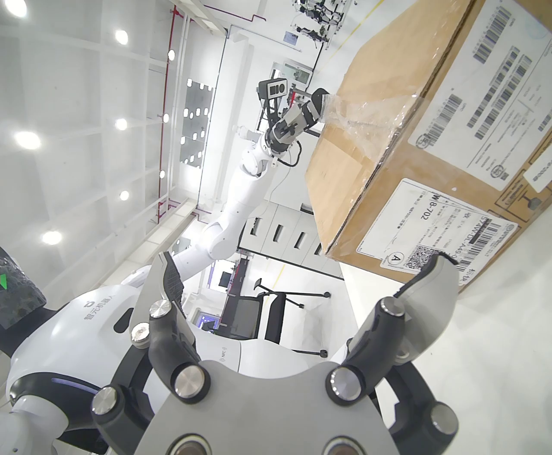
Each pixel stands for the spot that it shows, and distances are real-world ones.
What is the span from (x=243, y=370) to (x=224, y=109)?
5.37 m

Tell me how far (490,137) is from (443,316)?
0.15m

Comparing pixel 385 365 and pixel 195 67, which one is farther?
pixel 195 67

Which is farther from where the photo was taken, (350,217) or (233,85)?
(233,85)

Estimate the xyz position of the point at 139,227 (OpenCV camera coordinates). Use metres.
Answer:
(-3.242, -0.166, 5.051)

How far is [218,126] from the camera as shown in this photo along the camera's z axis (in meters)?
4.83

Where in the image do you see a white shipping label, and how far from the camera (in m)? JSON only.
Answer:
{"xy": [435, 233], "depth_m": 0.181}

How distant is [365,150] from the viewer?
7.38 inches

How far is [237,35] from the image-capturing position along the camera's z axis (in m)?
4.00

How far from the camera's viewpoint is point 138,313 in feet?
0.29

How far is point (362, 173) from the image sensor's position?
179 mm

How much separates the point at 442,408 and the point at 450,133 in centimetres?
16.6

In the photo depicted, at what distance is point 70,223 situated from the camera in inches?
140.15

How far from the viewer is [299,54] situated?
4145mm

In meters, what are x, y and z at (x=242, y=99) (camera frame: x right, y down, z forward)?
(-0.691, -3.070, 4.581)

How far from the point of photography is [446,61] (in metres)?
0.12

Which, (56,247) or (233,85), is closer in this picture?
(56,247)

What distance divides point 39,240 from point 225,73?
4644 mm
